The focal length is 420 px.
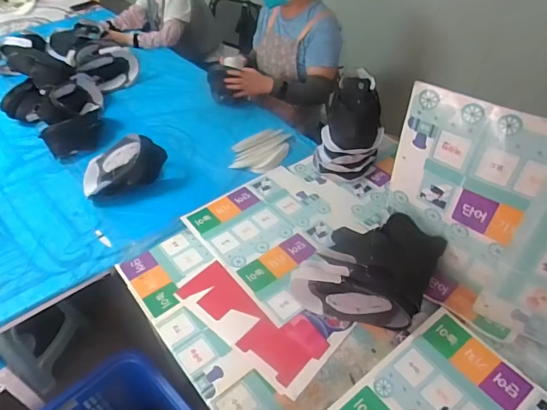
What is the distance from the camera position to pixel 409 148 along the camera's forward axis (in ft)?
2.977

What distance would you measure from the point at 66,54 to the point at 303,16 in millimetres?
1137

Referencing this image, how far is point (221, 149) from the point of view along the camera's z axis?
1522mm

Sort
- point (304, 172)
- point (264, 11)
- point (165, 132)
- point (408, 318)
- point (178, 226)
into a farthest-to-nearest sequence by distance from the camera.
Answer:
point (264, 11) → point (165, 132) → point (304, 172) → point (178, 226) → point (408, 318)

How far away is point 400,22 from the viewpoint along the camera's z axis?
206.4 centimetres

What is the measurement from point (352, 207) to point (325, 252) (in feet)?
1.021

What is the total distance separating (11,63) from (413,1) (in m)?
1.745

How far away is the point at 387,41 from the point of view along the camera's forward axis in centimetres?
216.5

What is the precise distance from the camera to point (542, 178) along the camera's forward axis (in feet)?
2.541

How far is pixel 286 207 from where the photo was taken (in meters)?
1.279

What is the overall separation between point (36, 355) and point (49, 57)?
1.250 meters

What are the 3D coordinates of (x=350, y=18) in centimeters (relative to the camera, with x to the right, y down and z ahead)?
(40.4, -98.6, 223.2)

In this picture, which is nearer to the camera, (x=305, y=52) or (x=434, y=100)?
(x=434, y=100)

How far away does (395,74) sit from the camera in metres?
2.212

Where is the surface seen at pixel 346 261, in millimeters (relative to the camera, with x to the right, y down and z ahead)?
(166, 129, 959)

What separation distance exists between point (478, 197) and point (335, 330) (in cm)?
43.1

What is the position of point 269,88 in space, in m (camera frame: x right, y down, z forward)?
(-0.017, -0.454, 1.642)

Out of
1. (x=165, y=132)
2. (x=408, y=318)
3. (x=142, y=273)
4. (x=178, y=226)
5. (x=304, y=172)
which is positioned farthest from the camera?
(x=165, y=132)

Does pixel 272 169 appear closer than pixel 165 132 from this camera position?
Yes

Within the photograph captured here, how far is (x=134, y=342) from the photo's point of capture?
80.75 inches

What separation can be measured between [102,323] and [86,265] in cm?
98.9

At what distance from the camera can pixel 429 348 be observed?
947 mm

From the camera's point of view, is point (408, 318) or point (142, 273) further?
point (142, 273)
